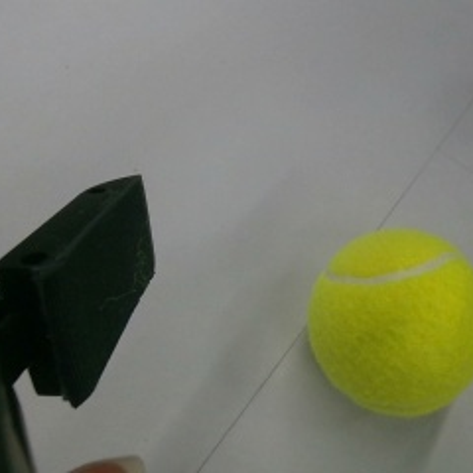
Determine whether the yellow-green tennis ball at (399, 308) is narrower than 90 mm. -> yes
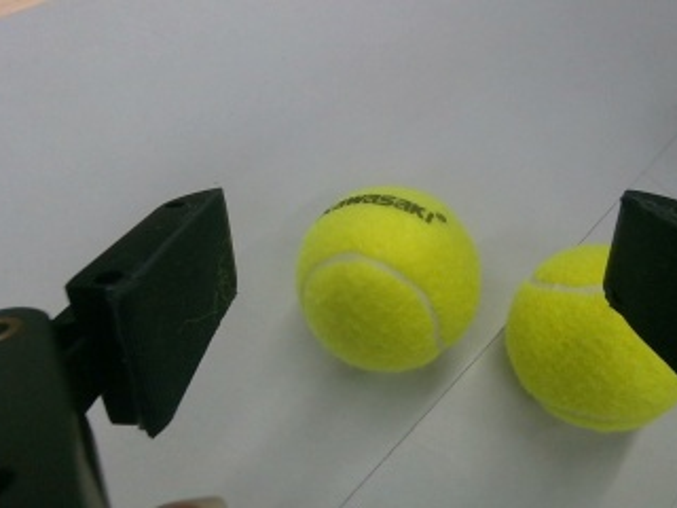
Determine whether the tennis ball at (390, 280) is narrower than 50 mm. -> no
